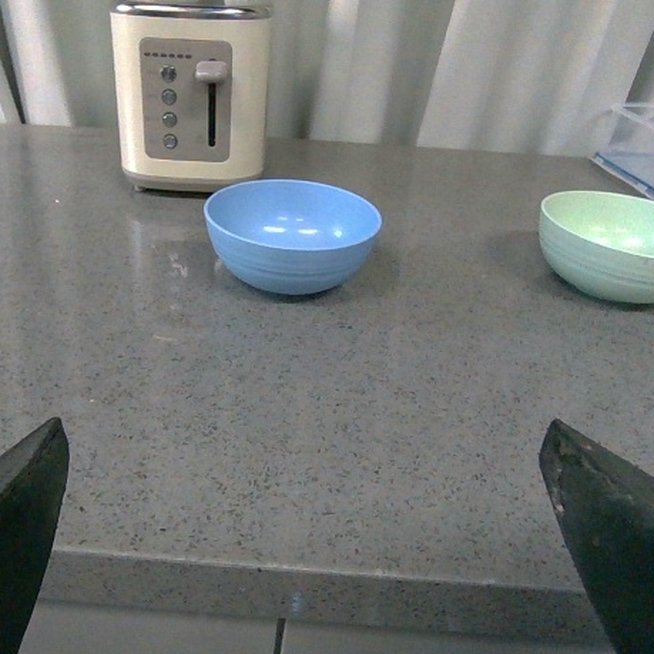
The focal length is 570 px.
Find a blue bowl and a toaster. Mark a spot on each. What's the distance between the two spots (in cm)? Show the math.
Blue bowl: at (292, 237), depth ≈ 49.3 cm
Toaster: at (191, 47), depth ≈ 50.1 cm
Offset across the image ≈ 19.1 cm
Depth offset = 50.1 − 49.3 = 0.8 cm
Straight-line distance = √(offset across the image² + depth offset²) = √(19.1² + 0.8²) = 19.1 cm
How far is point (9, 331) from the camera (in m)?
0.38
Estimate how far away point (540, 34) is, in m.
0.72
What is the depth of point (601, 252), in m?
0.40
